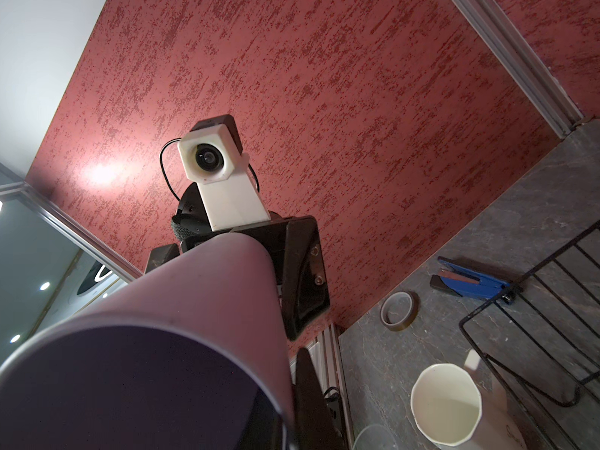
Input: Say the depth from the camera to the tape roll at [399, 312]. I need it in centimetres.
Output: I'd estimate 61cm.
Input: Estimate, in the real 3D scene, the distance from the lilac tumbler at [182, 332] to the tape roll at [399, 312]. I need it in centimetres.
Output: 63cm
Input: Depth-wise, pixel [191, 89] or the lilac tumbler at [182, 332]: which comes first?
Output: Pretty sure it's the lilac tumbler at [182, 332].
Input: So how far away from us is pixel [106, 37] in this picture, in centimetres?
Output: Maybe 55cm.
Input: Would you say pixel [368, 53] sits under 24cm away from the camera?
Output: No.
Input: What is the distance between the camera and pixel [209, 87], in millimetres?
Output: Pixel [209, 87] sits about 588mm away.
